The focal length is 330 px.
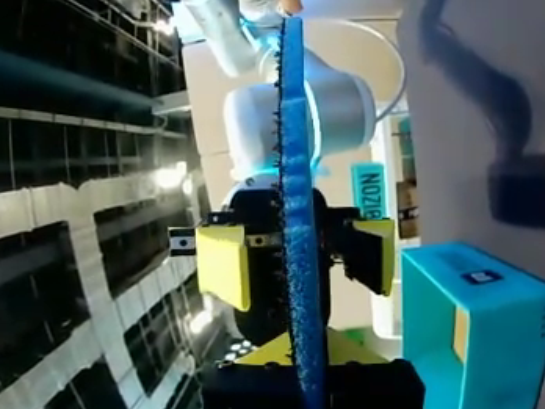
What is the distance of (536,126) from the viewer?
32.5 cm

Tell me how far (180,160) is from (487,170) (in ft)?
23.963

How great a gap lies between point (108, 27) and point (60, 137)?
2314 mm

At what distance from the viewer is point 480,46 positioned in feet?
1.415

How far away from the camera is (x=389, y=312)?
205.9 cm

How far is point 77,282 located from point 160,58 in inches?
191.58

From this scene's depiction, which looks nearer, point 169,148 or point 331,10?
point 331,10

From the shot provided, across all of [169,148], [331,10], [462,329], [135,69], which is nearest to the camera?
[462,329]

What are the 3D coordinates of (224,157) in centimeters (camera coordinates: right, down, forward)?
(-34.8, -33.6, 236.0)

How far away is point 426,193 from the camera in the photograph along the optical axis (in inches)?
33.41

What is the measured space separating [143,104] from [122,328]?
4.232 meters

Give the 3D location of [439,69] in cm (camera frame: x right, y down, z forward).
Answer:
(36.6, -30.6, 63.1)

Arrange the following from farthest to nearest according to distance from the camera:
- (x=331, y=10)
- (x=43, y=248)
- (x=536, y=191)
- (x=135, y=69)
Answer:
1. (x=135, y=69)
2. (x=43, y=248)
3. (x=331, y=10)
4. (x=536, y=191)

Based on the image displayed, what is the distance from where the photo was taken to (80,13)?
13.993ft

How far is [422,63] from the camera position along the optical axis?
0.737 meters

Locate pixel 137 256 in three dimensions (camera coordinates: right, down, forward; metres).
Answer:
(-2.537, 0.947, 5.762)

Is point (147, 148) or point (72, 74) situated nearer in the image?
point (72, 74)

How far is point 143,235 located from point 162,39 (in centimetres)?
427.6

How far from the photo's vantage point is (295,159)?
8.1cm

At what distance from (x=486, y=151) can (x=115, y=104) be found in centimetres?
614.8

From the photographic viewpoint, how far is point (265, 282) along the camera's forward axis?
0.688ft

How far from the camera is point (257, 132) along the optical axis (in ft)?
1.161

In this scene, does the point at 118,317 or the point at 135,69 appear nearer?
the point at 118,317
